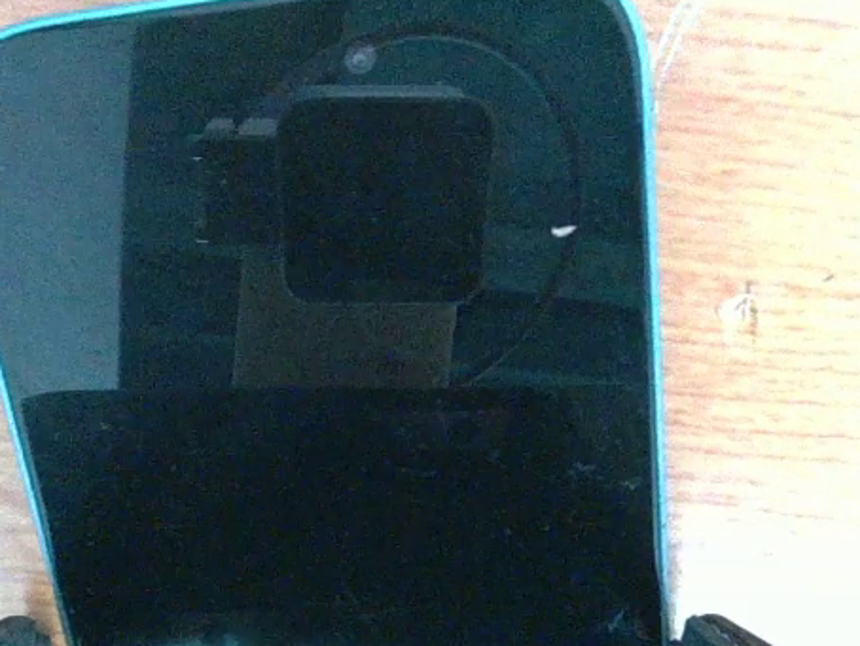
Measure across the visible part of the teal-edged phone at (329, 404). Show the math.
Physical size: about 7.4 cm
Edges: (11, 417), (658, 392)
Size in pixels = sqrt((658 - 11)^2 + (417 - 392)^2) = 647 px
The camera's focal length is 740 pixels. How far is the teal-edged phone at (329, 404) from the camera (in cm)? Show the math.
Depth = focal length * physical size / size in pixels = 740 * 7.4 / 647 = 8.5 cm
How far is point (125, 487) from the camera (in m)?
0.086
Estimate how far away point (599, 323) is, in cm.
8.1
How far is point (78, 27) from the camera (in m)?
0.075
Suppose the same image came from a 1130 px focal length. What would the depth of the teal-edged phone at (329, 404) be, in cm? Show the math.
Depth = focal length * physical size / size in pixels = 1130 * 7.4 / 647 = 12.9 cm
